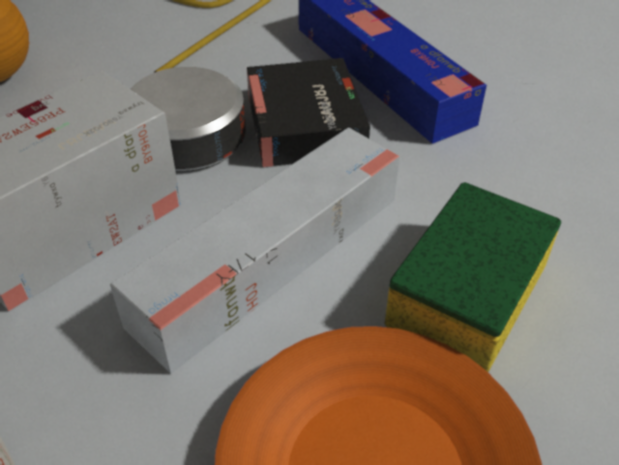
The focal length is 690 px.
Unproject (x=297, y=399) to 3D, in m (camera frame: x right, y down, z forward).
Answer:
(-0.006, 0.083, 0.344)

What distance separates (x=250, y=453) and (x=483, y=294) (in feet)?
0.456

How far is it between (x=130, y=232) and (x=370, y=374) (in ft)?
0.586

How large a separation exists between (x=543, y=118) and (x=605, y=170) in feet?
0.219

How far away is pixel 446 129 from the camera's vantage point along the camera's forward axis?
499 millimetres

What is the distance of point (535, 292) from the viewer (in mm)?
405

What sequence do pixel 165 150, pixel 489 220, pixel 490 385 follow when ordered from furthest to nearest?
1. pixel 165 150
2. pixel 489 220
3. pixel 490 385

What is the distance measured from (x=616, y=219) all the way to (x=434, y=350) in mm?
177

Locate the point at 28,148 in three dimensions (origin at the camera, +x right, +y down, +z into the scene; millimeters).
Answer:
(-153, -46, 379)

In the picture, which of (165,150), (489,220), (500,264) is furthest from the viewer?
(165,150)

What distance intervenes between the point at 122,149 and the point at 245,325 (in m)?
0.122

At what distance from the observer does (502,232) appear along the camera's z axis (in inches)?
15.14

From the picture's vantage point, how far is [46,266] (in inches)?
15.64

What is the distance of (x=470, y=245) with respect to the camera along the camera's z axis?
377 millimetres

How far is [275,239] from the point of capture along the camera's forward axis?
0.380 meters

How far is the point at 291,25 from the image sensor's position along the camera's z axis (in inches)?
24.52

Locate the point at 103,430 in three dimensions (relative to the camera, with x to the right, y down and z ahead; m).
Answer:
(-0.102, 0.097, 0.342)

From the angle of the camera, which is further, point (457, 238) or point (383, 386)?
point (457, 238)

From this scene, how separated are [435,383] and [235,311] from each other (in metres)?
0.113

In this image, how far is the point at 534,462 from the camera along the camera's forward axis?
0.311 m

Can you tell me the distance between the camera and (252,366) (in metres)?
0.368

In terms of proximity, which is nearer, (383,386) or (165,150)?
(383,386)
